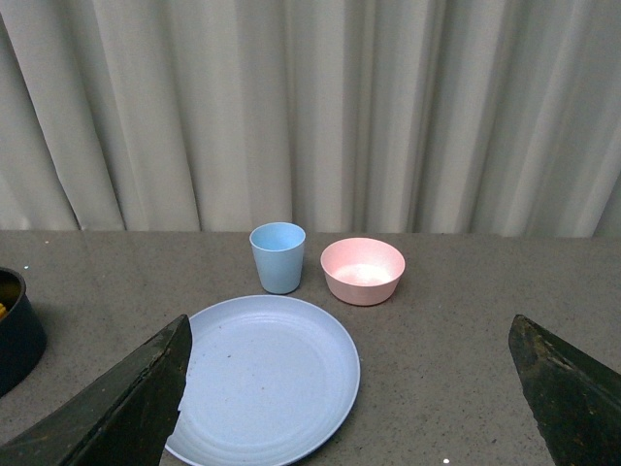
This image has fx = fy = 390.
[request] Report the depth value at the point at (30, 160). Roughly is fine. Tell me briefly.
[reply] 65cm.
[request] Camera-to-point at (370, 61) range? Roughly is fine. Tell me briefly.
[reply] 60cm, roughly.
[request] Which is at less depth: the point at (231, 381) or the point at (18, 203)? Answer in a sentence.
[reply] The point at (231, 381) is nearer the lens.
[request] Need depth of the point at (174, 434) from the camera. Roughly is fine. Answer in a sentence.
[reply] The camera is 36cm from the point at (174, 434).
[request] farther from camera: the point at (307, 406) or the point at (558, 259)? Tell me briefly.
[reply] Farther: the point at (558, 259)
[request] How far from the point at (558, 259) is the point at (370, 61)? Roughly is fine. Tell me briefly.
[reply] approx 45cm
[request] If I drew a straight line from the point at (18, 203) to the point at (174, 434), how long would it be? Roughly is fine. Tell me briefly.
[reply] Roughly 58cm in a straight line.
